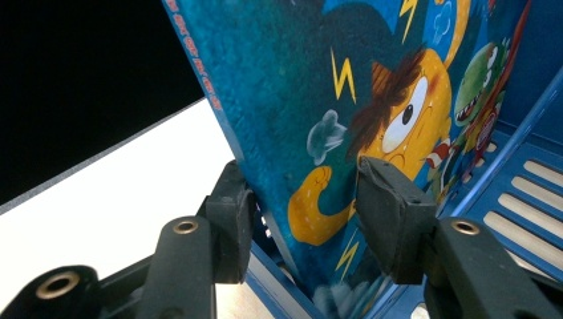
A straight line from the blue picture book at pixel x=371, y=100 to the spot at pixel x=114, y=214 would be 25 cm long.
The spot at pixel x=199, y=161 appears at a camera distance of 29 cm.
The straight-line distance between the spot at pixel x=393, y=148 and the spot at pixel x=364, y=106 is 4 cm.
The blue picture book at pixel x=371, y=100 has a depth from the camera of 9 cm.
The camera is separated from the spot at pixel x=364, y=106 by 9 cm.
